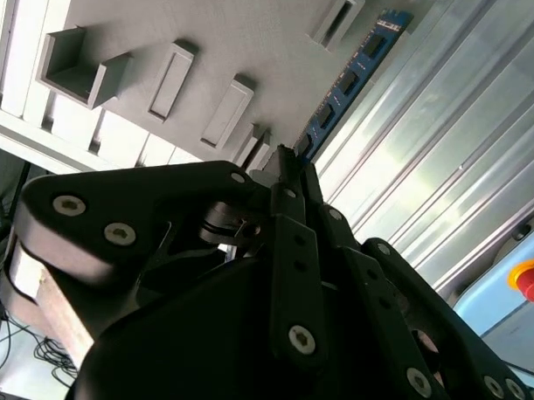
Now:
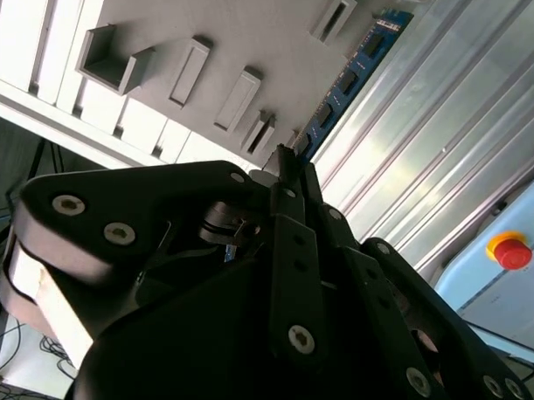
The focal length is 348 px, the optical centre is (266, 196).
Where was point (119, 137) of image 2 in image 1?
[95, 153]
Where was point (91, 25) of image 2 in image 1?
[56, 28]
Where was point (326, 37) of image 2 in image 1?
[329, 42]
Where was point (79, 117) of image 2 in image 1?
[49, 131]
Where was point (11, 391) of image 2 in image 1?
[6, 398]
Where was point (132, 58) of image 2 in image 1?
[101, 67]
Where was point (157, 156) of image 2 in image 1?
hidden
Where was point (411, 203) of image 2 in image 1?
[422, 225]
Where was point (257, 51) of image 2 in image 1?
[249, 58]
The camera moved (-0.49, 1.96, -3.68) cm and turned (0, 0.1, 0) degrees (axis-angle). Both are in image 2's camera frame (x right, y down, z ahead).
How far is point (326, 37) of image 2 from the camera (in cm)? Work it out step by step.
Same point in image 1: (329, 42)
Lens distortion: small
With the camera's turn undone = (329, 42) rotated by (0, -0.1, 0) degrees = (328, 42)
Parallax in y = 42 − 37 = 5 px, too small to triangulate
Depth ≈ 25.6 cm
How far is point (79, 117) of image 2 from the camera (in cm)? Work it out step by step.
Same point in image 1: (49, 131)
Lens distortion: small
With the camera's turn undone = (49, 131) rotated by (0, -0.1, 0) degrees = (48, 131)
Parallax in x = 48 − 79 = -31 px
Pixels from centre = 48 − 266 = -218 px
Depth = (focal length × move right − pixels from centre × move ahead) ÷ parallax = (348 × (-0.49) − (-218) × (-3.68)) ÷ (-31) = (-170.52 − 802.24) ÷ (-31) = -972.76 ÷ (-31) = 31.4 cm
